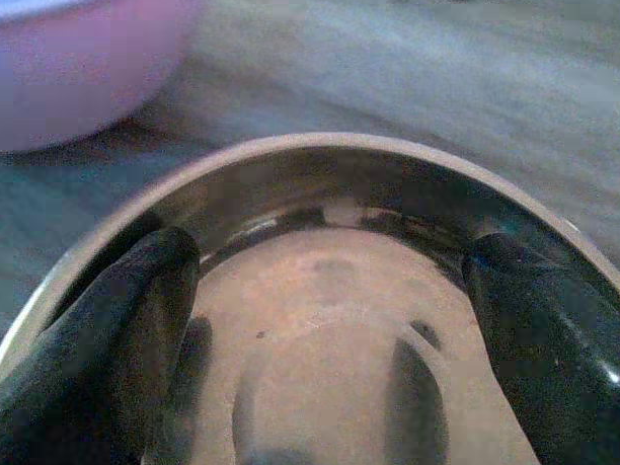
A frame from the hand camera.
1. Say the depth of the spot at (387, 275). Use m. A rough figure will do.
Depth: 0.13 m.
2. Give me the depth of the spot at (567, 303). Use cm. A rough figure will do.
The spot at (567, 303) sits about 6 cm away.
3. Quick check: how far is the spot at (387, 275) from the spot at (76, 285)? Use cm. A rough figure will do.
approx 8 cm
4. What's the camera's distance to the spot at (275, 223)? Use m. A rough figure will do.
Estimated at 0.12 m.
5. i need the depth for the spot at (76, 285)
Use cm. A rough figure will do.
The camera is 8 cm from the spot at (76, 285).
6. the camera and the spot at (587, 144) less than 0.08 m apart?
no
